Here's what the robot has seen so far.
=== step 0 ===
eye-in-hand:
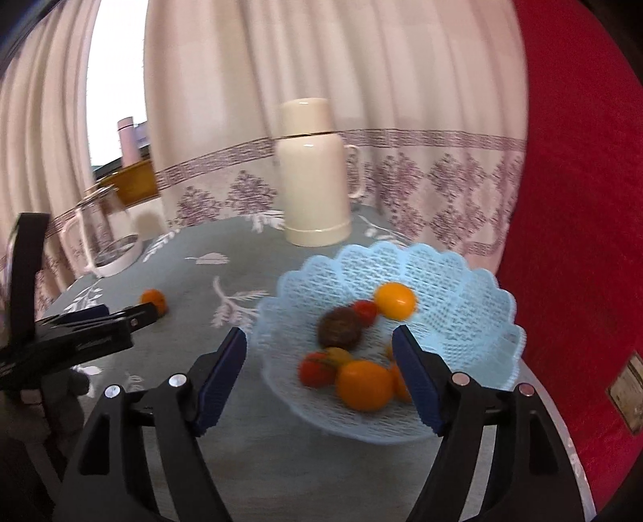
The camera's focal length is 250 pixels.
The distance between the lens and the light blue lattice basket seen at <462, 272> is 0.221 m.
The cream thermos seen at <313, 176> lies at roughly 0.365 m from the camera.
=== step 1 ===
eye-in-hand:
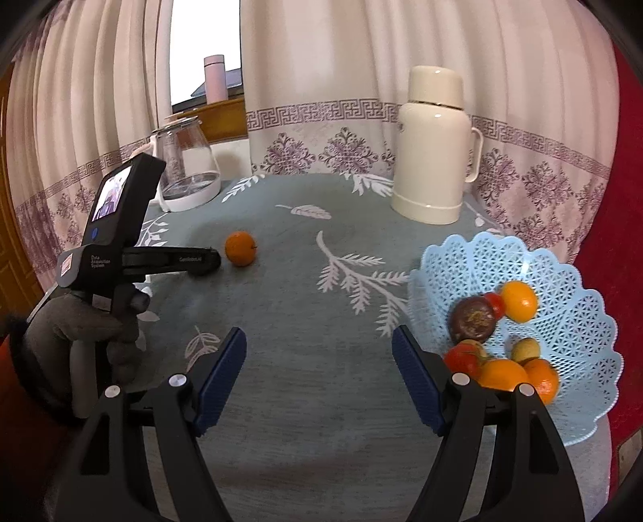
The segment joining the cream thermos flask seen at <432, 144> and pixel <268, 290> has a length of 0.292 m.
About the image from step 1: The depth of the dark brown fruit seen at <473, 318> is 0.165 m.
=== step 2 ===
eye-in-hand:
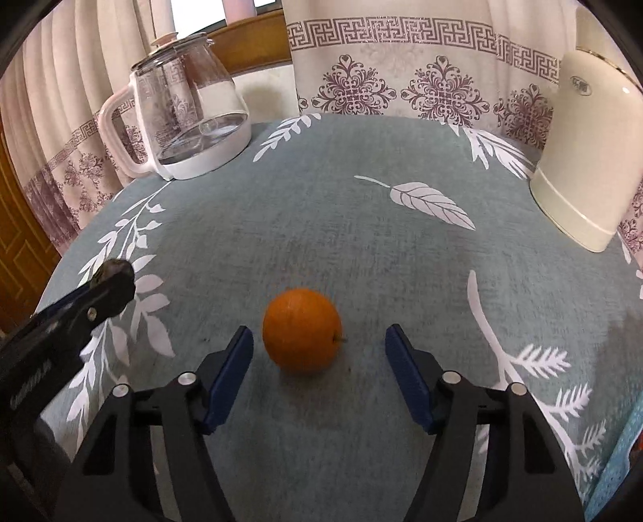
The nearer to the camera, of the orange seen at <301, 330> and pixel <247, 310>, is the orange seen at <301, 330>.
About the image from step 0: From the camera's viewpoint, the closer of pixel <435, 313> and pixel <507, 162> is pixel <435, 313>.
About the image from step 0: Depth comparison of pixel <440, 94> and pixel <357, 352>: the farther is pixel <440, 94>.
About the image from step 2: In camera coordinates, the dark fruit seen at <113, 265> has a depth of 0.110 m.
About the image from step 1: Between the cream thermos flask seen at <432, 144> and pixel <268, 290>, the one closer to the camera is pixel <268, 290>.
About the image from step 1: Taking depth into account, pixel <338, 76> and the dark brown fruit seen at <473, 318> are 0.559 m apart.
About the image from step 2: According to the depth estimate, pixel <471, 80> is 0.243 m from the camera.
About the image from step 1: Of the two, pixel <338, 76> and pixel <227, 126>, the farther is pixel <227, 126>.
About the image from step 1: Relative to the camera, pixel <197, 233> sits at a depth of 0.355 m.
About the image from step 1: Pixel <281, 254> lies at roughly 0.294 m from the camera.
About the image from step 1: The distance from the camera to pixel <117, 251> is 0.129 m.
